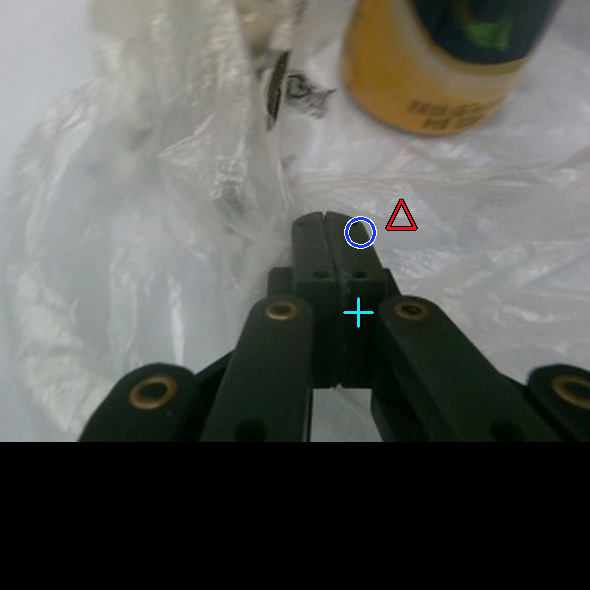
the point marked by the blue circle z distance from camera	0.098 meters
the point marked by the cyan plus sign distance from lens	0.078 meters
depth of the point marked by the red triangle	0.141 meters
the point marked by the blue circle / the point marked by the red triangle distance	0.049 meters
